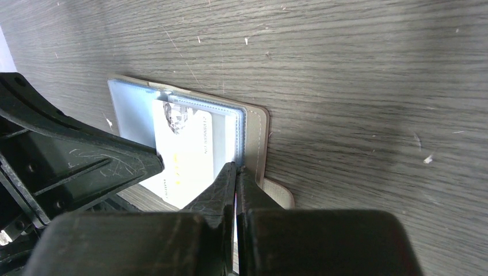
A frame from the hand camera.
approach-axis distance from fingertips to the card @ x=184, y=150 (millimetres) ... 23
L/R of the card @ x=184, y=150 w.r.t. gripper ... left
